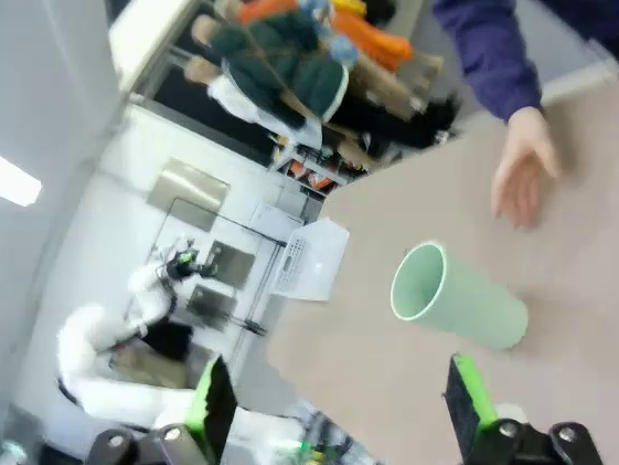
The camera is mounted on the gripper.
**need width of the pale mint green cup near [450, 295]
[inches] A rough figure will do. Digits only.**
3

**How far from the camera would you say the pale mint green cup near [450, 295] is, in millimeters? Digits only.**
373

